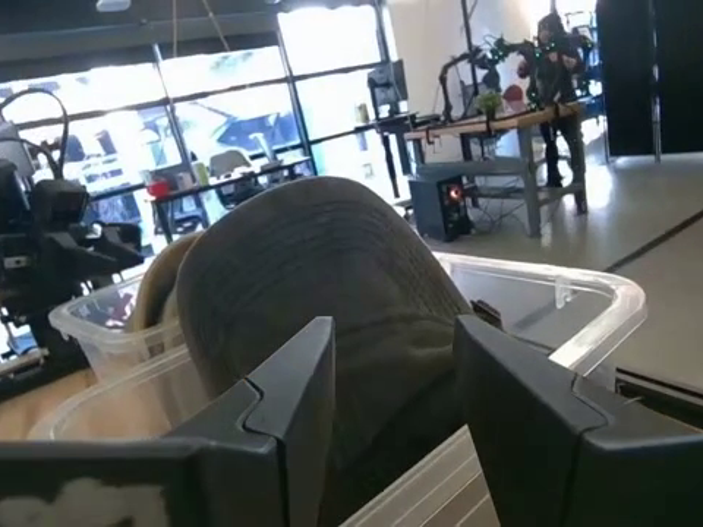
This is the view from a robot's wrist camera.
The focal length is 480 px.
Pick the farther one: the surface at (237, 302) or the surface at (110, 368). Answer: the surface at (110, 368)
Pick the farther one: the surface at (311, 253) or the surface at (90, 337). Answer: the surface at (90, 337)
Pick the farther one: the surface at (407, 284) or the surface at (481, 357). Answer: the surface at (407, 284)
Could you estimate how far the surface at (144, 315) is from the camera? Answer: The surface at (144, 315) sits about 34.1 cm away.
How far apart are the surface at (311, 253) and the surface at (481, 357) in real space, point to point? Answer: My estimate is 14.9 cm.
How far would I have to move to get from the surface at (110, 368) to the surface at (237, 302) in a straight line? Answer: About 17.5 cm, straight-line.
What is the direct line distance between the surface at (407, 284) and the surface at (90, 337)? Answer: Around 23.9 cm, point to point.
